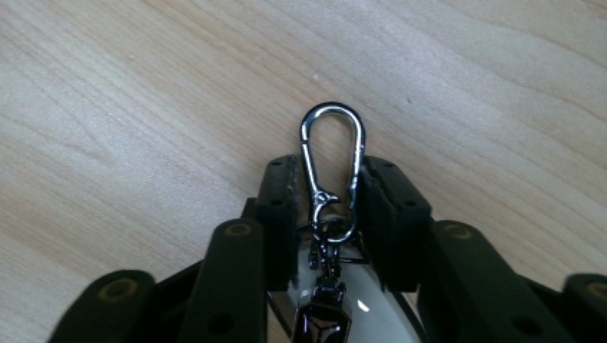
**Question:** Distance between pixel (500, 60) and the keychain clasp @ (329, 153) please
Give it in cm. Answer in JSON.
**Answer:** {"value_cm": 6.8}

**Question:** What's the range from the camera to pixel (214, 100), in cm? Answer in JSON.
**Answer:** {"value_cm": 10.3}

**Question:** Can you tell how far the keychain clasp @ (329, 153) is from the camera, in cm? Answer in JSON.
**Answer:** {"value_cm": 10.4}

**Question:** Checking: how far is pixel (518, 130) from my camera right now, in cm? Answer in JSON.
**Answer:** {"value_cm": 11.2}

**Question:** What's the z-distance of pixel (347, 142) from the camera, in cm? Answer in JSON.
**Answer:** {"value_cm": 10.8}

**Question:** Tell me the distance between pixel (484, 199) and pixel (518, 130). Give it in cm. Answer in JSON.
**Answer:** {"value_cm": 2.7}

